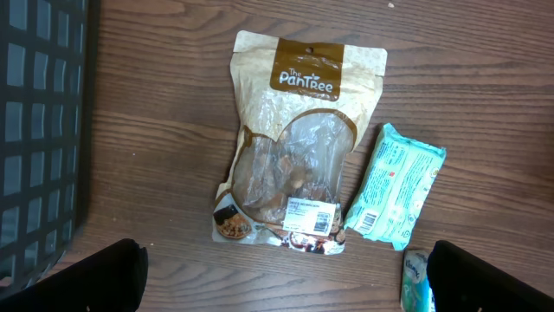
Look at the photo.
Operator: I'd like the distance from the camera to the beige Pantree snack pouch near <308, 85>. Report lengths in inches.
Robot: 11.0 inches
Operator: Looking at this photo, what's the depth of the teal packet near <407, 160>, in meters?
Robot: 0.292 meters
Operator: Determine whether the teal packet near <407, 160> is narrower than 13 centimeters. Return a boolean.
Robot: true
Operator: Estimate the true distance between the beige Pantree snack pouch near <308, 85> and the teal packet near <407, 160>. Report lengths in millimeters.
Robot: 129 millimeters
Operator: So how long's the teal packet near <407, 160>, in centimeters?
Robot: 11.7 centimeters
